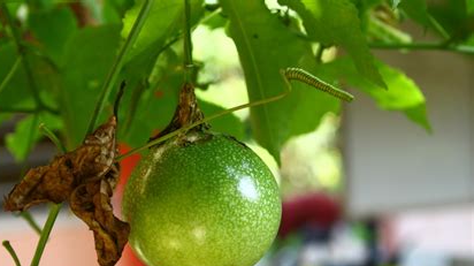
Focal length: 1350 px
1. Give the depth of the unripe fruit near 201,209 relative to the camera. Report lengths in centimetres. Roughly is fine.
About 55 centimetres from the camera.
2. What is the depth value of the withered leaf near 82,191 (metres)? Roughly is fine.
Roughly 0.52 metres from the viewpoint.
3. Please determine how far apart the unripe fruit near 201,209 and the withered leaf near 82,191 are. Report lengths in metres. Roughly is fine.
roughly 0.05 metres
